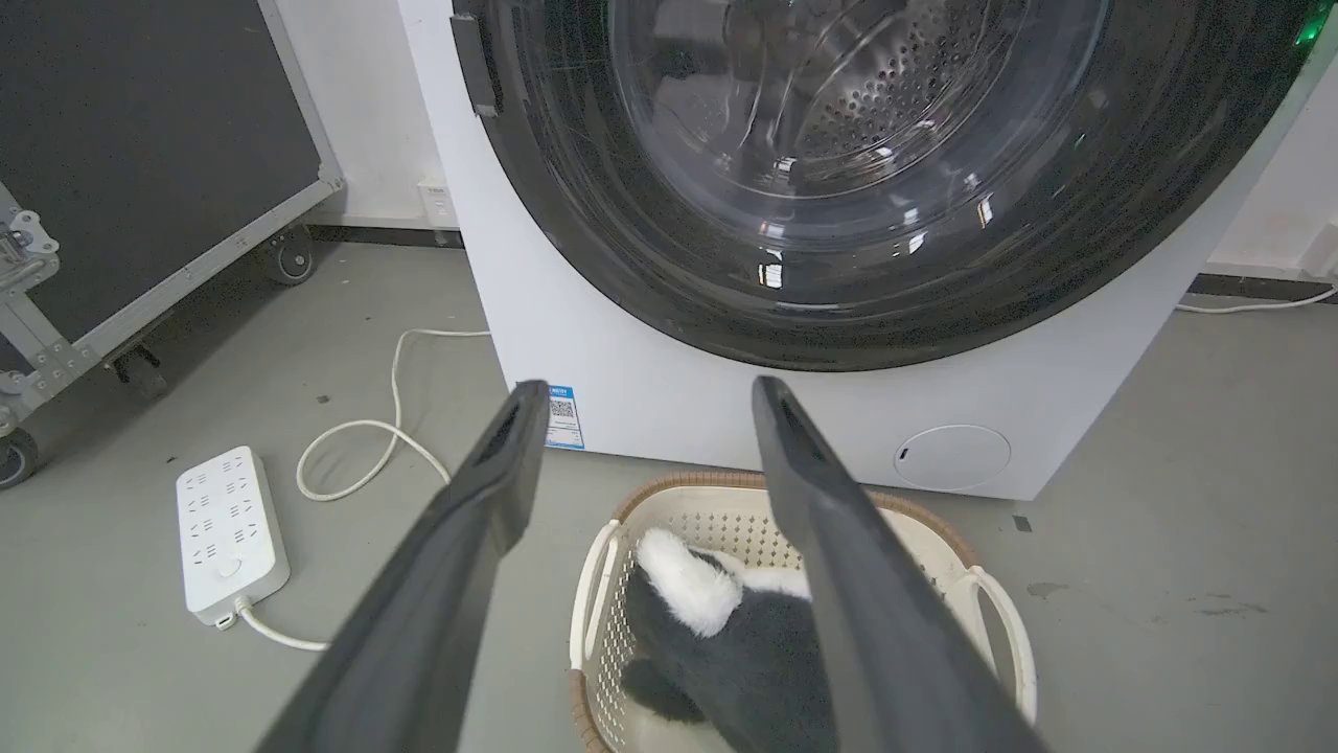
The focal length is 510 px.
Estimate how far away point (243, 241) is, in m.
0.883
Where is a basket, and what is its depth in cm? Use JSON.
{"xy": [690, 519], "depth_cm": 47.8}
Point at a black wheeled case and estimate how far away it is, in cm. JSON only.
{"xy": [135, 135], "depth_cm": 68.8}
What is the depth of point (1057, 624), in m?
0.499
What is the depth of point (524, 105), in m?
0.356
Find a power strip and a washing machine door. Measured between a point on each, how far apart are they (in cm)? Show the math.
Power strip: at (225, 527), depth ≈ 58.7 cm
Washing machine door: at (647, 241), depth ≈ 40.8 cm
Offset across the image ≈ 58.4 cm
Depth offset = 58.7 - 40.8 = 17.9 cm
Total distance = √(offset across the image² + depth offset²) = √(58.4² + 17.9²) = 61.1 cm
